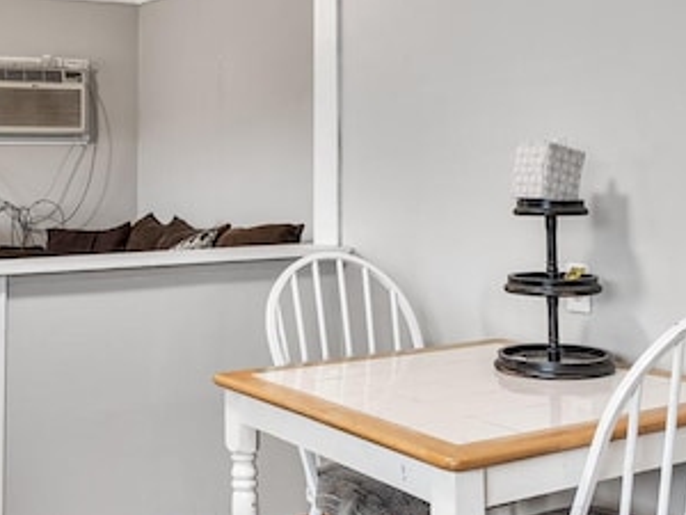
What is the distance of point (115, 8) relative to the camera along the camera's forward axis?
22.7 ft

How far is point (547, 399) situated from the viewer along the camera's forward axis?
2.16 m

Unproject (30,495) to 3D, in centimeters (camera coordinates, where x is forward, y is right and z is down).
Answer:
(306, -96, 73)

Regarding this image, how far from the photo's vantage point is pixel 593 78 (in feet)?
8.72

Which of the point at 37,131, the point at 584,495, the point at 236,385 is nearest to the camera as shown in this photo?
the point at 584,495

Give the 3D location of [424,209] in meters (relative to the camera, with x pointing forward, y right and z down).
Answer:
(3.26, 0.26, -0.16)

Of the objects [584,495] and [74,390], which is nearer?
[584,495]

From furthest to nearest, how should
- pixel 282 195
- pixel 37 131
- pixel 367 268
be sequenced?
pixel 37 131 → pixel 282 195 → pixel 367 268

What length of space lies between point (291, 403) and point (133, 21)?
544 cm

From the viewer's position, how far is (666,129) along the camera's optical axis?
8.11ft

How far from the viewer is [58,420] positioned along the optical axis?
3111 millimetres

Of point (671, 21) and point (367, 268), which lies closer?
point (671, 21)

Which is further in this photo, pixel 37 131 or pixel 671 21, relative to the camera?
pixel 37 131

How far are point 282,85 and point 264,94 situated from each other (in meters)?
0.21

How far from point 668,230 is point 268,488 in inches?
68.5

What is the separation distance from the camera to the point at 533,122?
9.34 ft

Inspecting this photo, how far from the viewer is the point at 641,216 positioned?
8.35 ft

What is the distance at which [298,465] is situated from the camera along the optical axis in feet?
11.8

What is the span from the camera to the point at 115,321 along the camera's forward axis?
126 inches

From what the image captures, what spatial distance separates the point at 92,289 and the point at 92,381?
0.29 metres

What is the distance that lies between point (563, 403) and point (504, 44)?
1.24 m

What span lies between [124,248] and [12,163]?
120cm

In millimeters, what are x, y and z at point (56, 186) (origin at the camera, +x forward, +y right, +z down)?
(6815, -1988, -491)
